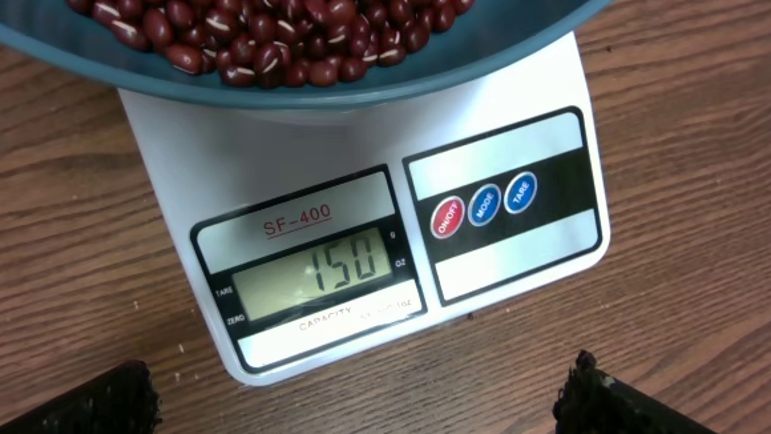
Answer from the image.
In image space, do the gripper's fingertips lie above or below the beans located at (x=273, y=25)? The gripper's fingertips appear below the beans located at (x=273, y=25) in the picture.
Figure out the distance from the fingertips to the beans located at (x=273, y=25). 8.6cm in a straight line.
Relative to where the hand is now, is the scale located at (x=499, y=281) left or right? Right, no doubt.
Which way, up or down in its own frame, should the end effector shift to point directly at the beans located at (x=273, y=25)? Move up.
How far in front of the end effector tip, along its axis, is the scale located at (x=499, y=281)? That'd be 6.6cm.
